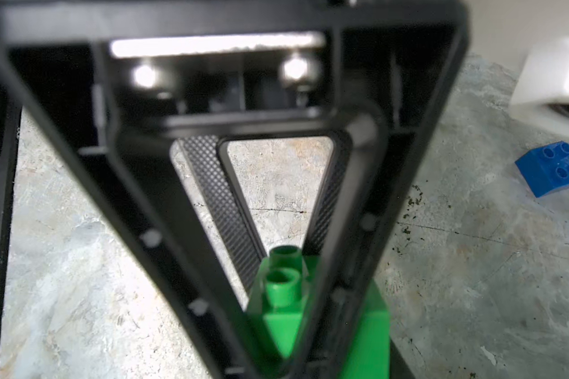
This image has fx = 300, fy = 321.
Would moving the gripper 6.1 cm in its pointing direction leave it still before the blue brick @ (x=552, y=170)? Yes or no?
Answer:
Yes.
Left/right offset of the blue brick @ (x=552, y=170) with respect to the end effector? [centimeters]
Answer:
Right by 18.6 cm.
